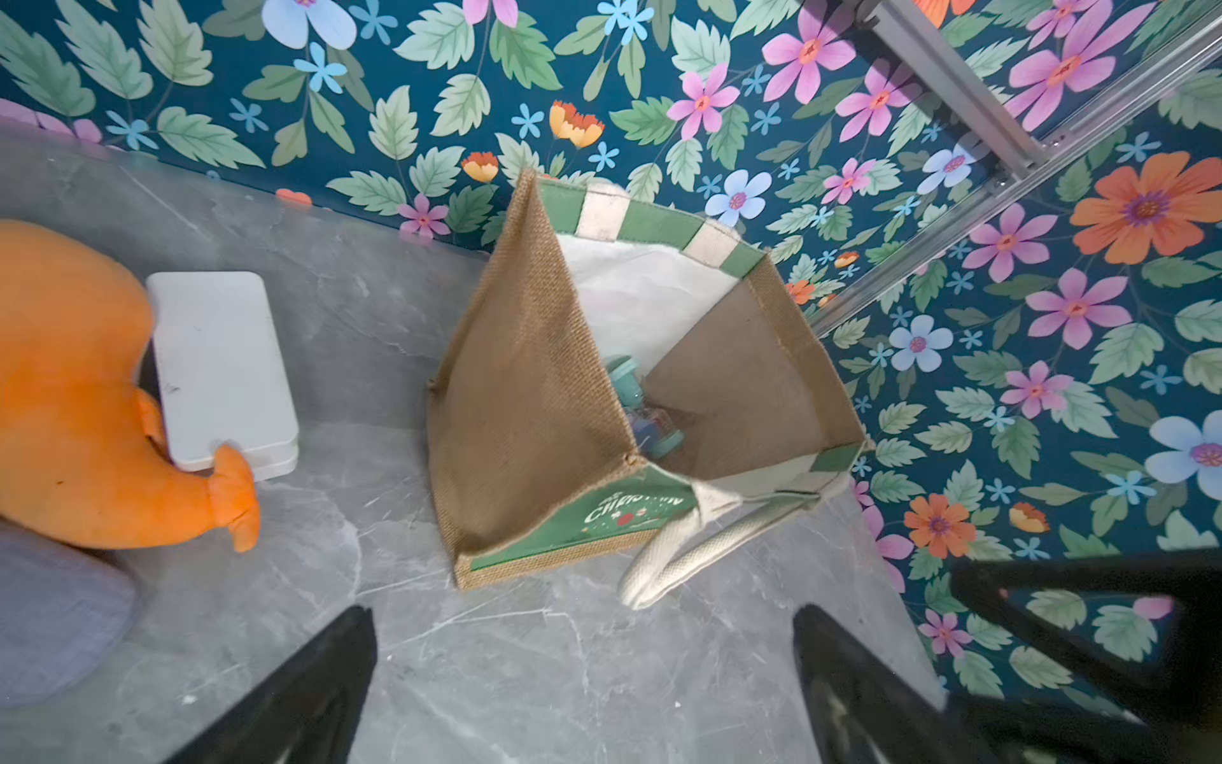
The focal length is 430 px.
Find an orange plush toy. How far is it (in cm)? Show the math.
Location: (91, 486)
Edges: (129, 273), (129, 547)
Apparent size = 547 - 273 = 274 px
Physical size ≈ 15.8 cm
Distance from the camera = focal length × physical size / apparent size = 430 × 15.8 / 274 = 24.8 cm
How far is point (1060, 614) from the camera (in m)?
0.56
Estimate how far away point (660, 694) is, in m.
0.39
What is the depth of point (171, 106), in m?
0.37
